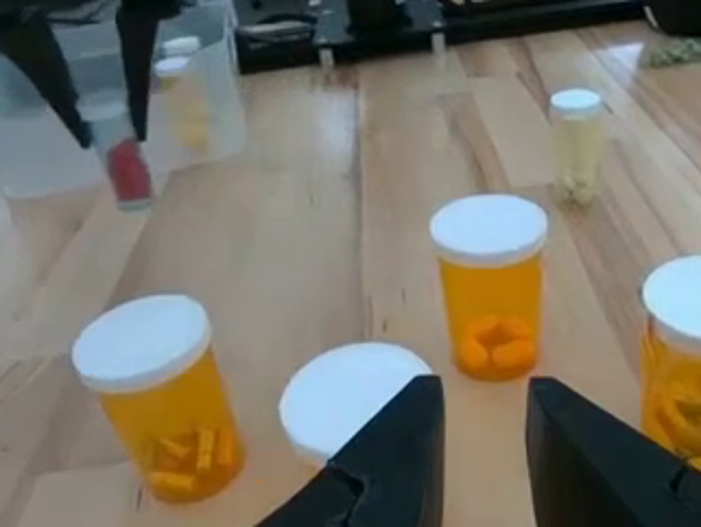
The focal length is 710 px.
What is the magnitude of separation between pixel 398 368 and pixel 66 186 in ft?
1.319

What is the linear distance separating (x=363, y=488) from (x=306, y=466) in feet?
0.678

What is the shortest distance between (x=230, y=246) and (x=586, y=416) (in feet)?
1.182

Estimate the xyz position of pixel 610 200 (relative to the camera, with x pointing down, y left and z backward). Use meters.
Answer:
(-0.037, -0.154, -0.405)

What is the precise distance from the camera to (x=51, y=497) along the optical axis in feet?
0.916

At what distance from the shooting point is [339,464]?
2.96 inches

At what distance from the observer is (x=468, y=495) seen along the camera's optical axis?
249 millimetres

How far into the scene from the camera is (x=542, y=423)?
94mm

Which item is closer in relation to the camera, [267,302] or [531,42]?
[267,302]

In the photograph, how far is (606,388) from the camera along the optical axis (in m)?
0.279

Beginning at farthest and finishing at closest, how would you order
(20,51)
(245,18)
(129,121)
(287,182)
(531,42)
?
1. (245,18)
2. (531,42)
3. (287,182)
4. (129,121)
5. (20,51)

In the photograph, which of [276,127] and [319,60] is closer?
[276,127]

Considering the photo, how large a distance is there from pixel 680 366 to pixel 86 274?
337 millimetres

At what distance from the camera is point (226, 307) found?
1.239 ft

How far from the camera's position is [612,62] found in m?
0.602

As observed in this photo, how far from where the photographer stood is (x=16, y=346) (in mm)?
372

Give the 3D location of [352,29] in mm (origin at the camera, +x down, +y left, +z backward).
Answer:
(-225, -4, -693)

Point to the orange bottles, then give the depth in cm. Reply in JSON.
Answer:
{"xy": [492, 289], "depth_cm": 26.6}
